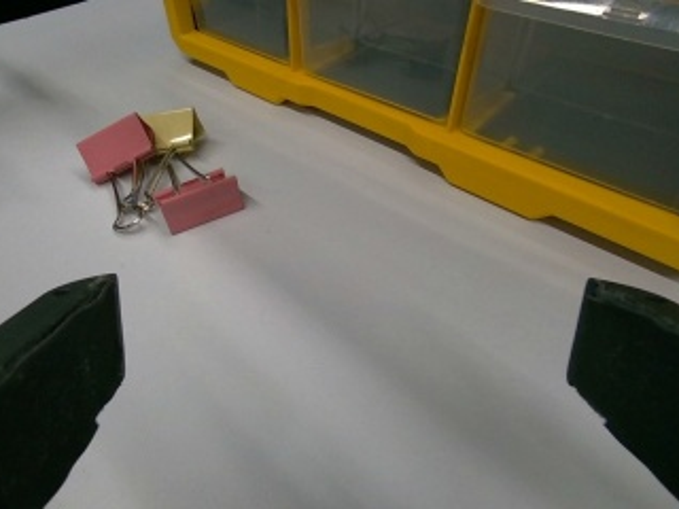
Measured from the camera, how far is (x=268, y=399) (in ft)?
0.57

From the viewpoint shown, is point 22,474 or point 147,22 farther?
point 147,22

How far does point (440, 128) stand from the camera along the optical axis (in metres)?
0.26

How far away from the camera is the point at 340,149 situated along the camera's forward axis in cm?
29.1

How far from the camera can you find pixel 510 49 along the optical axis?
21.7 cm

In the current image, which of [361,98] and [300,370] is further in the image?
[361,98]

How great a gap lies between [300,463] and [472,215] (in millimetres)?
153

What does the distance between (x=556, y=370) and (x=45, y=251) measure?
246 millimetres

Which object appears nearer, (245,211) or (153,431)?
(153,431)

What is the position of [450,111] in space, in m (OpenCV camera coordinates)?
(0.058, -0.076, 0.251)

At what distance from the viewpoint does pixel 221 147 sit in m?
0.29

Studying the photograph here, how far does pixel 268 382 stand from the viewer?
7.04 inches

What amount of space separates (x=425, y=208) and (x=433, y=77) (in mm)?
70

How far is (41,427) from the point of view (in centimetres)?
5.7

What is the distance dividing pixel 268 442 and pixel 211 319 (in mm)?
62

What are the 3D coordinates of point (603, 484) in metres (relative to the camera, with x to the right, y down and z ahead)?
(0.085, 0.074, 0.156)

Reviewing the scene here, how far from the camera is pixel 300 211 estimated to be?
9.83 inches

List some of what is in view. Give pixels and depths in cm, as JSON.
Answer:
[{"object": "yellow organizer", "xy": [527, 168], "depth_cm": 23.6}]
